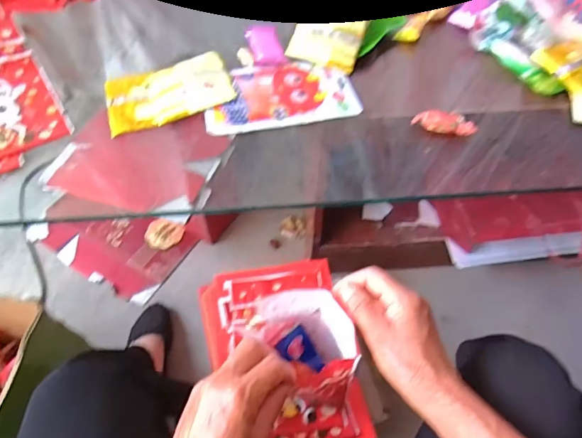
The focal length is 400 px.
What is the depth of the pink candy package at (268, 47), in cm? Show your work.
Endpoints: (257, 25), (272, 64)
True size ≈ 5.9 cm
Apparent size = √((272 - 257)² + (64 - 25)²) = 42 px
Depth = focal length × true size / apparent size = 400 × 5.9 / 42 = 56.2 cm
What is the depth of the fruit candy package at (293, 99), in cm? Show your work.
Endpoints: (204, 112), (355, 90)
True size ≈ 19.4 cm
Apparent size = √((355 - 204)² + (112 - 90)²) = 153 px
Depth = focal length × true size / apparent size = 400 × 19.4 / 153 = 50.7 cm
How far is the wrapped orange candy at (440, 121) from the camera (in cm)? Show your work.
Endpoints: (412, 119), (477, 129)
True size ≈ 7.7 cm
Apparent size = √((477 - 412)² + (129 - 119)²) = 66 px
Depth = focal length × true size / apparent size = 400 × 7.7 / 66 = 46.7 cm
